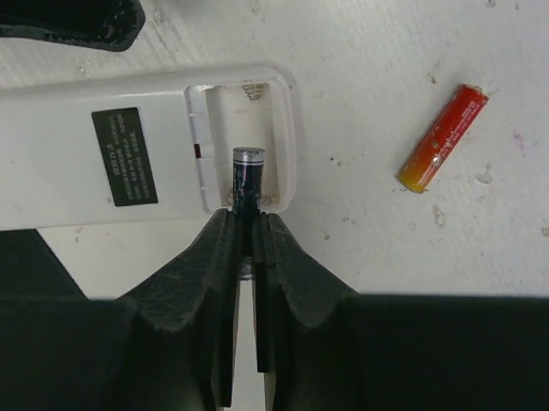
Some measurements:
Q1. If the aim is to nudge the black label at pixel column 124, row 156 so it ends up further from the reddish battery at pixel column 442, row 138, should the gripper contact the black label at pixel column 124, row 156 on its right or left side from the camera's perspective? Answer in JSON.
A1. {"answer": "right"}

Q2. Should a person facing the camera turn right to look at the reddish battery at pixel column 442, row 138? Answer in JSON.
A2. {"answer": "no"}

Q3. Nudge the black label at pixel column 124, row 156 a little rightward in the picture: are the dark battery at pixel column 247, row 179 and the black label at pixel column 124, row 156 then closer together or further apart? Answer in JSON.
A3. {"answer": "closer together"}

